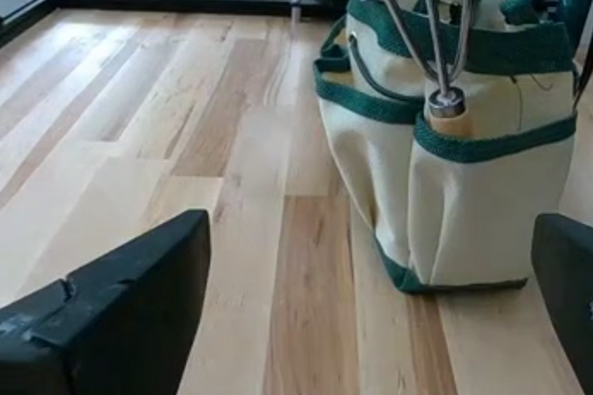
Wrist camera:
Query: Give the two-axis move, ignoring depth, that centers the gripper on the silver fork at x=445, y=82. Report lengths in mm.
Result: 38 mm to the right, then 2 mm up
Query: How much does the wrist need to advance for the fingertips to be even with the silver fork at x=445, y=82 in mm?
Result: 135 mm
